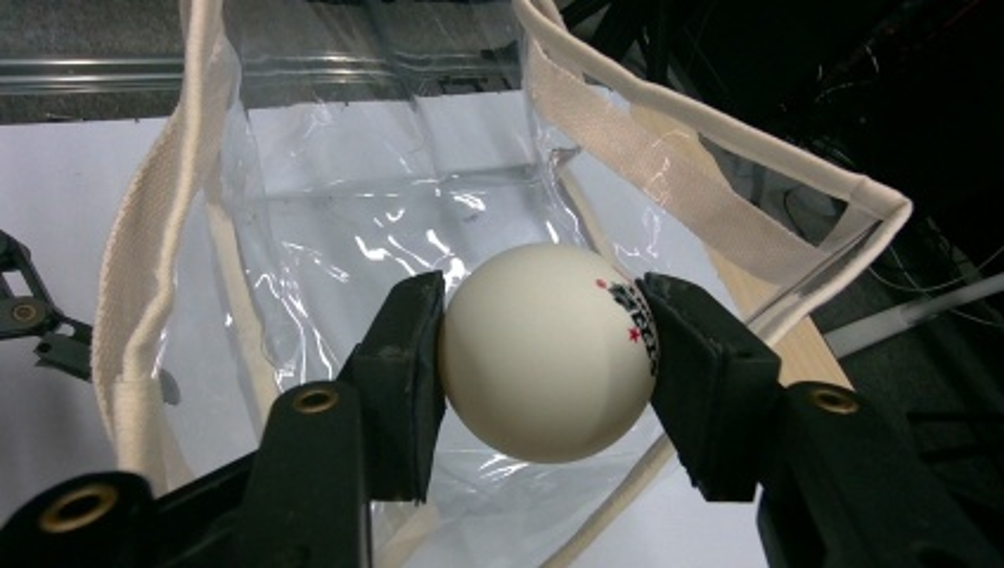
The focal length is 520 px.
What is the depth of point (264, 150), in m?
0.325
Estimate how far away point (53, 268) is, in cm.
26.2
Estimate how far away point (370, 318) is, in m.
0.304
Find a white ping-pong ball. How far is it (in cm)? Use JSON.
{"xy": [543, 349], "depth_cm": 7.8}
